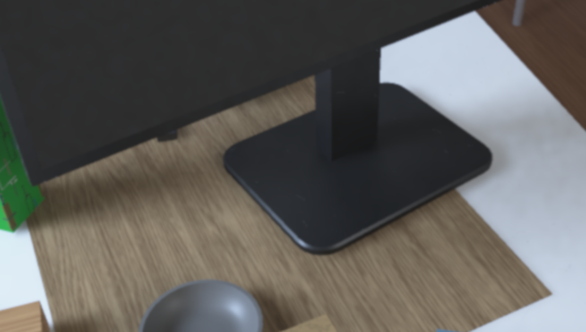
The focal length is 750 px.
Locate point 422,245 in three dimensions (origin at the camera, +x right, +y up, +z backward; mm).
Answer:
(110, -67, -630)

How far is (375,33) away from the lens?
0.628 m

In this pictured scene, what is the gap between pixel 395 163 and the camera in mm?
697

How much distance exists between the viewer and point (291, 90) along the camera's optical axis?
0.812 m

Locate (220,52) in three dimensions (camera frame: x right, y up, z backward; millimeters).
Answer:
(-53, 82, -548)

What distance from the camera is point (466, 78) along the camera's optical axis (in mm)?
821

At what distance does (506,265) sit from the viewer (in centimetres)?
60.9

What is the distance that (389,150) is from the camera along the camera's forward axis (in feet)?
2.338

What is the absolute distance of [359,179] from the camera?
2.238ft

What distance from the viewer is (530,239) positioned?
0.632 meters

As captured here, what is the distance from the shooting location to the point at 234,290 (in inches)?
22.77
